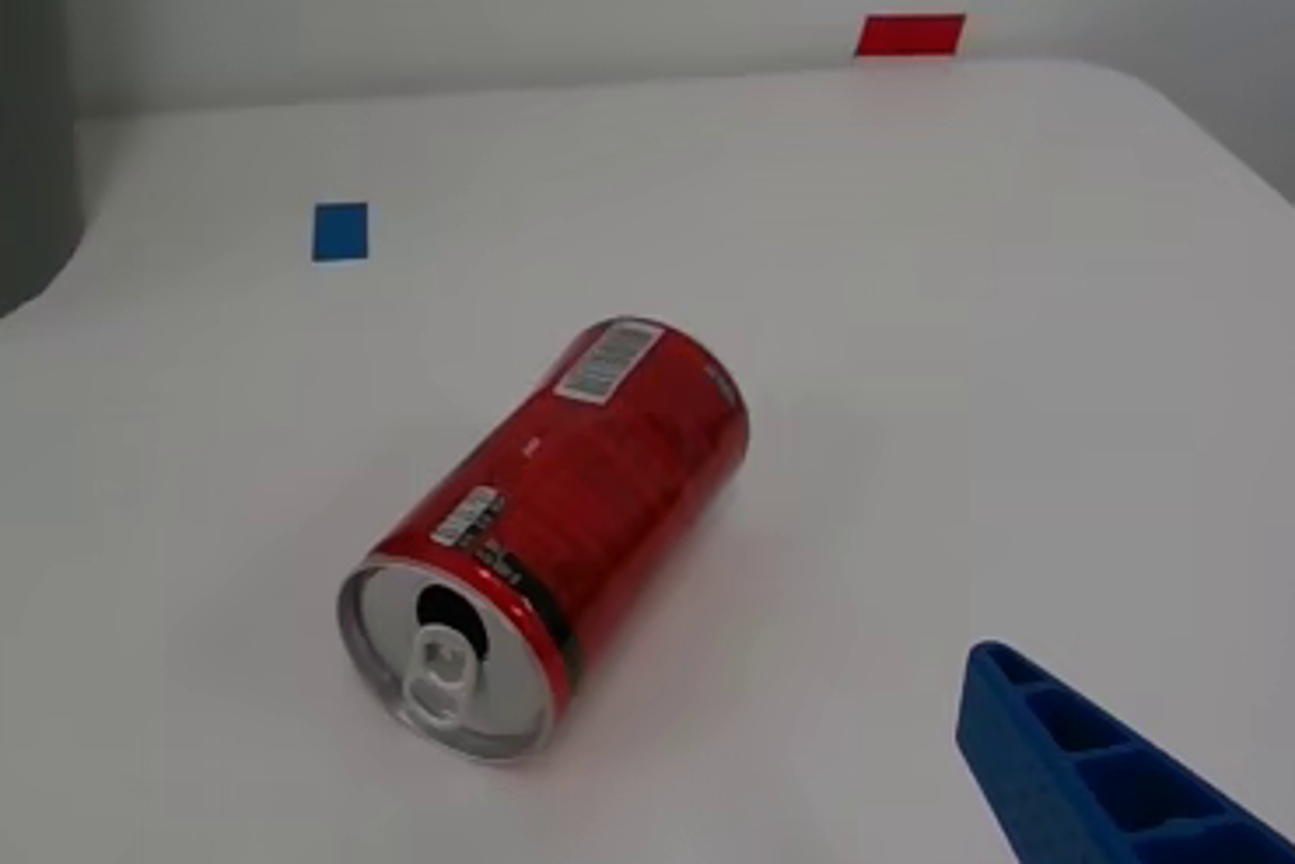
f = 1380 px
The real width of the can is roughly 46 mm.
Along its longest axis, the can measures 111 mm.
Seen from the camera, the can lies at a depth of 268 mm.
